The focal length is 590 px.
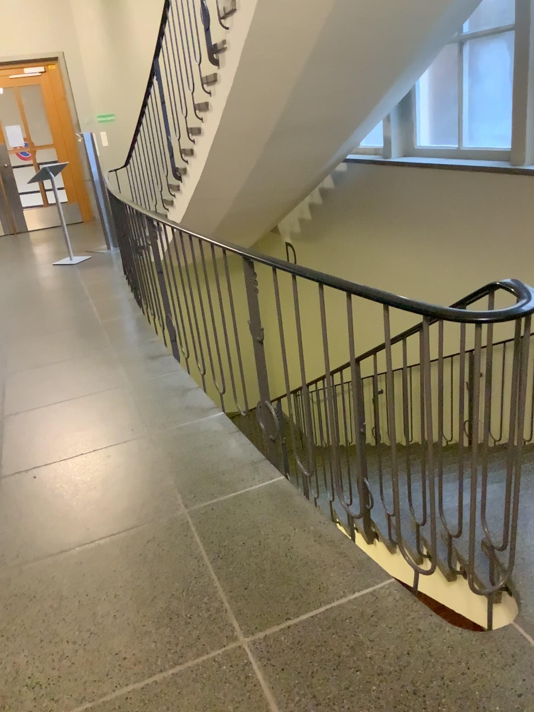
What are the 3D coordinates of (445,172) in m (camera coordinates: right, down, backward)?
(1.39, -1.36, -4.57)

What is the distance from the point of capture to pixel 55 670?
1.65m

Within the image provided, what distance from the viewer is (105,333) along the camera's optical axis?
432cm

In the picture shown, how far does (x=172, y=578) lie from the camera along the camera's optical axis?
193 cm

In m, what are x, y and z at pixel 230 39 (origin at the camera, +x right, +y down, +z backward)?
(-0.21, -1.88, -3.59)

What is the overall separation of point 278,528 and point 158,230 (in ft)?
6.69

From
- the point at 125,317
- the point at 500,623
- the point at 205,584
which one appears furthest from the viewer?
the point at 125,317

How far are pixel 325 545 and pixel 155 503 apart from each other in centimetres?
72

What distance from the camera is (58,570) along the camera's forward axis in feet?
6.64

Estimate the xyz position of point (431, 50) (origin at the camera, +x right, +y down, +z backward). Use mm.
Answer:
(1073, -1935, -3828)

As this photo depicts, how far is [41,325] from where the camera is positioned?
470cm

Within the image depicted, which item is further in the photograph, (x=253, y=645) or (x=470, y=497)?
(x=470, y=497)

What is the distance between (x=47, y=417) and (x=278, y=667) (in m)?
2.04

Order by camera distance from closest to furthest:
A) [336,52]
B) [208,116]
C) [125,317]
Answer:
[336,52], [208,116], [125,317]

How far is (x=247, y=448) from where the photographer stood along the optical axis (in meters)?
2.65

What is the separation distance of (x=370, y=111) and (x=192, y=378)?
2.59m

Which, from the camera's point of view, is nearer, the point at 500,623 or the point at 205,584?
the point at 500,623

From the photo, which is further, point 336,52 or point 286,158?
point 286,158

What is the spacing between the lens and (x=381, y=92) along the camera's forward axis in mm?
4219

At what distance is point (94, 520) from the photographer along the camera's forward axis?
227cm

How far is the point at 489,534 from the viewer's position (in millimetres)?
2172

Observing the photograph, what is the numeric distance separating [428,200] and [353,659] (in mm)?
4071

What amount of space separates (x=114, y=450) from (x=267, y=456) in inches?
29.0
